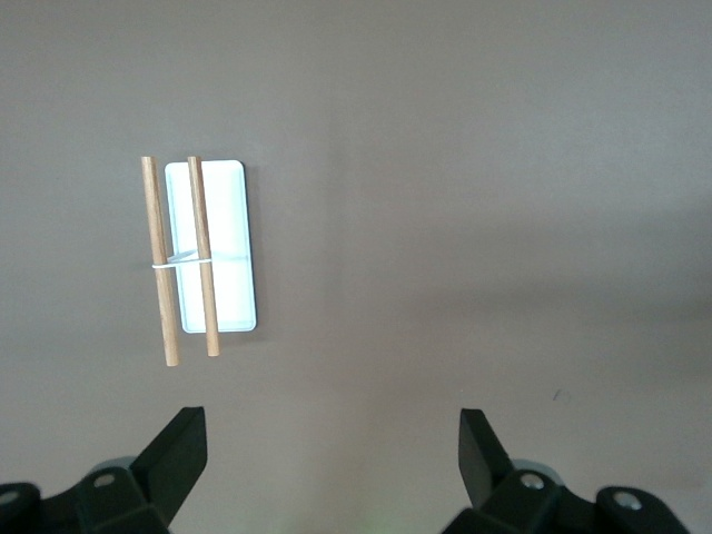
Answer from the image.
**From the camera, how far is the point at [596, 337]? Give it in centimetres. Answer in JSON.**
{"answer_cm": 63.8}

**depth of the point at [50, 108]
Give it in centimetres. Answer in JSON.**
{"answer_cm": 57.7}

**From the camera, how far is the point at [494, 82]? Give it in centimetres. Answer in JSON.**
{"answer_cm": 57.4}

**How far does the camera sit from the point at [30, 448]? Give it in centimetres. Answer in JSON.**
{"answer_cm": 66.4}

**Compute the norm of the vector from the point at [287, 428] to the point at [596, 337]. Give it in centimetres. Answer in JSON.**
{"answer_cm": 48.6}

